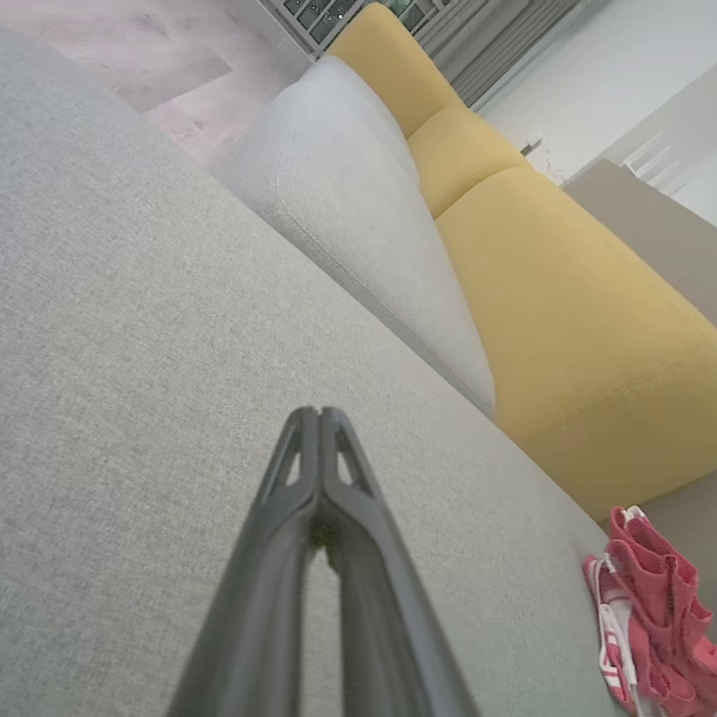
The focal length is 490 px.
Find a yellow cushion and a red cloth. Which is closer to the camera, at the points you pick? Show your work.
Yellow cushion: pixel (627, 401), depth ≈ 77.1 cm
Red cloth: pixel (680, 663), depth ≈ 41.2 cm
Depths: 41.2 < 77.1
Closer to the camera: red cloth
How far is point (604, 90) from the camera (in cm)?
209.1
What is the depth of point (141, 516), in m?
0.189
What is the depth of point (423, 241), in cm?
103.3
